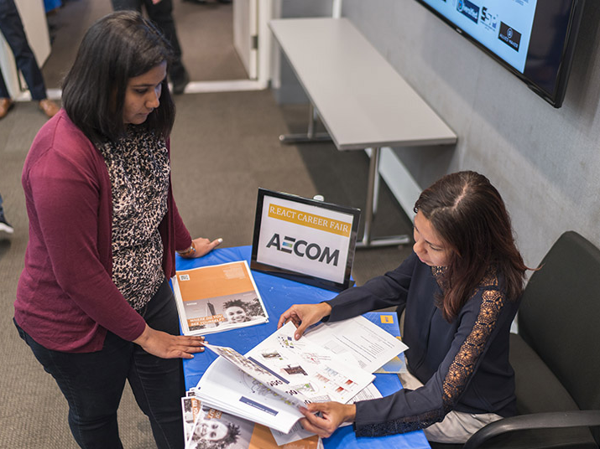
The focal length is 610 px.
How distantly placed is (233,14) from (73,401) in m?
5.24

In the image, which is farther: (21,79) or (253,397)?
(21,79)

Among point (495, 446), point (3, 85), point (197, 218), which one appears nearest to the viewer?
point (495, 446)

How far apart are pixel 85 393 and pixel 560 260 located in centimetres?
150

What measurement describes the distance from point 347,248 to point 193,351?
56cm

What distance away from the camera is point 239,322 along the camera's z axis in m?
1.74

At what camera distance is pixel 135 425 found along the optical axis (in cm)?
233

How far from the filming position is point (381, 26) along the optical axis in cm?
386

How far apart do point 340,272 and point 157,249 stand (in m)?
0.56

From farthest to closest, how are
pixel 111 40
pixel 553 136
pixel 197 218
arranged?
pixel 197 218 → pixel 553 136 → pixel 111 40

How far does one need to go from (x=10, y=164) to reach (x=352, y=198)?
7.26 ft

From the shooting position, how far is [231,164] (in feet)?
13.4

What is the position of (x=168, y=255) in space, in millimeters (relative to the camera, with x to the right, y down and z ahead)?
(-380, 88, 1764)

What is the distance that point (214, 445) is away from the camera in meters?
1.36

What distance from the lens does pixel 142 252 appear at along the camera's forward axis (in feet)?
5.24

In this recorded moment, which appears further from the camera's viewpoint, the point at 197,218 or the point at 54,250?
the point at 197,218

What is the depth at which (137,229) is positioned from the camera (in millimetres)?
1534

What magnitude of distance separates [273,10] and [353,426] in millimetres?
4030

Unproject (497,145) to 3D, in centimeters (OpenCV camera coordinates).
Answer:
(85, -34, 261)

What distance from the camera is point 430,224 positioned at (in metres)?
1.49

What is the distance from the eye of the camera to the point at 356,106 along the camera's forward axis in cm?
317

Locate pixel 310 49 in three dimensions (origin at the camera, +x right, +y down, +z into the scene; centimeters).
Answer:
(7, -110, 383)

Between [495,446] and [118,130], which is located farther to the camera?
[495,446]
